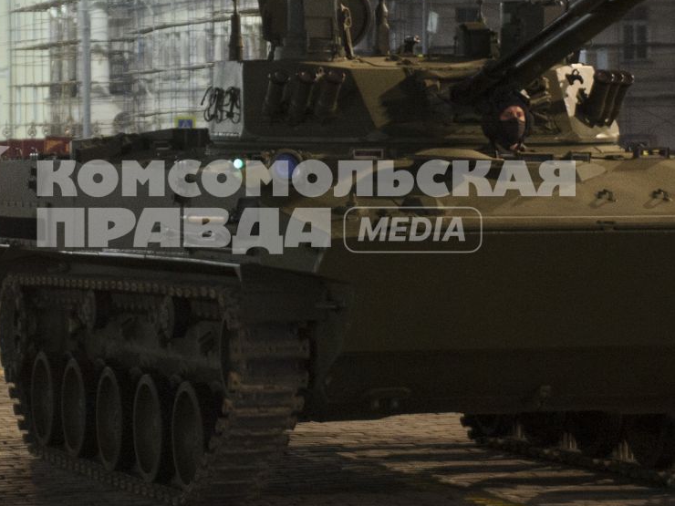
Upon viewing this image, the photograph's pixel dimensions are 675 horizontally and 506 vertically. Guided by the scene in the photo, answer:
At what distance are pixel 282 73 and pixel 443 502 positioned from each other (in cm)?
256

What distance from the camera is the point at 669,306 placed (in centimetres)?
1099

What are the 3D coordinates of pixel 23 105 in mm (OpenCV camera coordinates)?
(-9444, -4442, 69235)

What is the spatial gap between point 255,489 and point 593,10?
2893 millimetres

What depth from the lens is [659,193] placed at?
36.6 ft

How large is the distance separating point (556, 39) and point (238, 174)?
2.03 metres

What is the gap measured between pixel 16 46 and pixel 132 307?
188ft

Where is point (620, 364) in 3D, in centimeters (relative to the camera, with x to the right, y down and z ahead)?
(135, 53, 1115)

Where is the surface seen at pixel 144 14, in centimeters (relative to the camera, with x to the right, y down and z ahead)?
(-507, -629, 6065)

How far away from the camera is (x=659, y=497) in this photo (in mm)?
11886

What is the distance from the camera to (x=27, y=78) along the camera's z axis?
6978cm

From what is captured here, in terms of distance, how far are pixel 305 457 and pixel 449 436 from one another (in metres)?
1.45

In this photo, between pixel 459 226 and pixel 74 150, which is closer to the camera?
pixel 459 226

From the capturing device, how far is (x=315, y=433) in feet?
48.0

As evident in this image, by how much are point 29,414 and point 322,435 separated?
1925mm

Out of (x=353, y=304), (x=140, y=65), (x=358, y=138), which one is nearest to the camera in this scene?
(x=353, y=304)

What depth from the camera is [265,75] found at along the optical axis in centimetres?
1268

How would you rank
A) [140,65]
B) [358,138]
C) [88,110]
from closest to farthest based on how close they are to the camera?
[358,138]
[88,110]
[140,65]

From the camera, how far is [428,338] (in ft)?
35.0

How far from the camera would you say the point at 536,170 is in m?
11.2

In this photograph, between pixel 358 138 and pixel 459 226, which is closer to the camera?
pixel 459 226

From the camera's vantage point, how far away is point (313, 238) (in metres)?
10.2

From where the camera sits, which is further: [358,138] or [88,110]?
[88,110]
